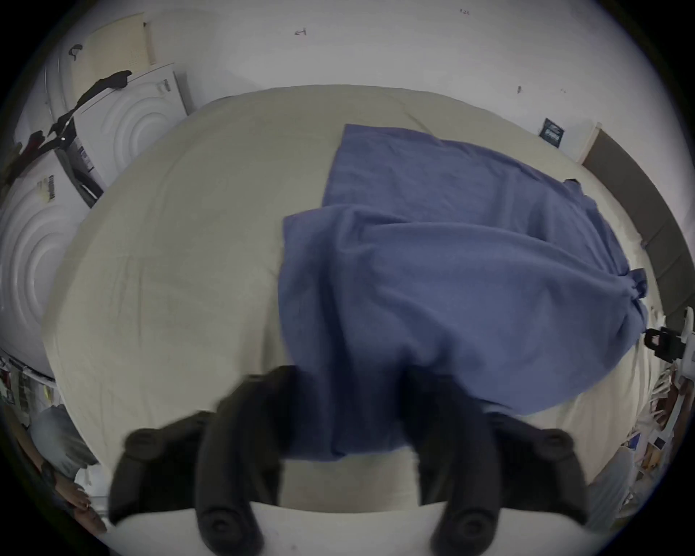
**Compute the depth of pixel column 274, row 365 in camera coordinates.**
10.9 cm

**What depth does the camera see pixel column 287, row 109 at?**
33.1 cm

**Report the point-to-point distance between pixel column 287, row 109 and pixel column 274, row 365.**
48.0 cm

**Measure how far pixel column 186, row 185 and pixel column 399, row 262 are from each other.**
28.0 cm

**Pick the nearer of pixel column 217, row 356 and pixel column 424, row 318.**
Pixel column 217, row 356

**Which object, pixel column 186, row 185 or pixel column 399, row 262, has more distance to the camera?**
Pixel column 186, row 185

